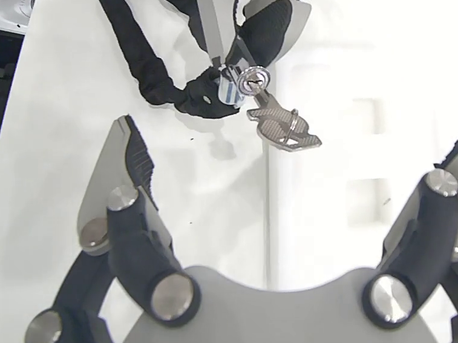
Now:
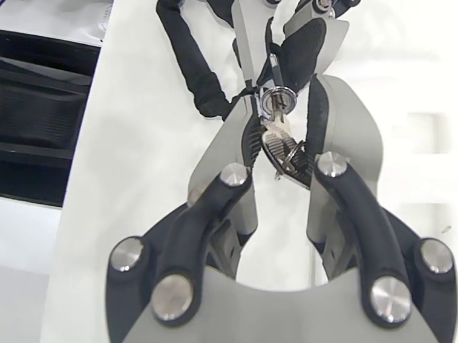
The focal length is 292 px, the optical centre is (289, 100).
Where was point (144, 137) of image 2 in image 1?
[80, 128]
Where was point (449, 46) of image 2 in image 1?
[388, 39]
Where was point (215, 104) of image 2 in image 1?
[163, 91]
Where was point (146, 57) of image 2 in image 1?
[81, 41]
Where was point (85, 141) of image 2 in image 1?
[9, 135]
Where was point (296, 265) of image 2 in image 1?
[251, 250]
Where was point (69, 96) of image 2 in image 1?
out of view
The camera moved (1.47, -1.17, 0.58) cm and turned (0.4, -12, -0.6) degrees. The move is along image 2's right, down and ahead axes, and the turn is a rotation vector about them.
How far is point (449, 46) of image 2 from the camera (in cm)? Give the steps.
Match in image 1: (388, 39)
Lens distortion: too large to triangulate
Depth by eye: about 32.4 cm
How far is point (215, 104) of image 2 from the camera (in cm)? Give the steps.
Match in image 1: (163, 91)
Lens distortion: small
Corrected for the turn = (163, 91) rotated by (-0.4, 12, 0.6) degrees = (231, 93)
Parallax in x = 231 - 215 = 16 px
Pixels from centre = 231 - 289 = -58 px
Depth = (focal length * move right - pixels from centre * move ahead) / parallax = (292 * 1.47 - (-58) * 0.58) / 16 = (429.24 - (-33.64)) / 16 = 462.88 / 16 = 28.9 cm
